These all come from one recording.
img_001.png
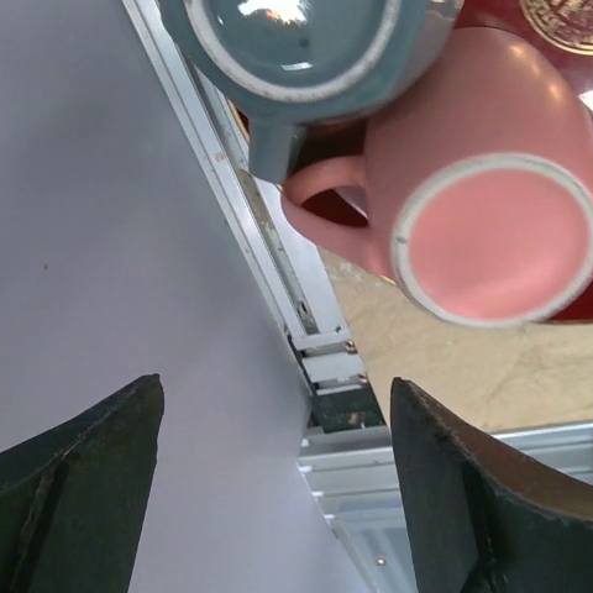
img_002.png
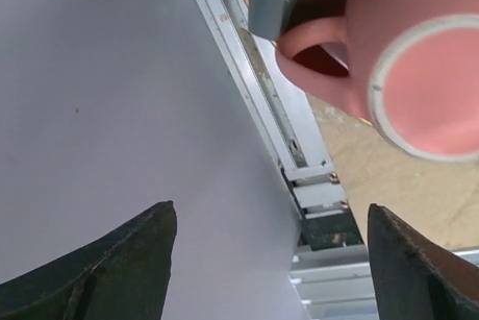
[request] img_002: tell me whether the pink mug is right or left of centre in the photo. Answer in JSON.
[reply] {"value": "right"}
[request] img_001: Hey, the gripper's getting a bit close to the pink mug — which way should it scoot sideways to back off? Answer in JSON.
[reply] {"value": "left"}
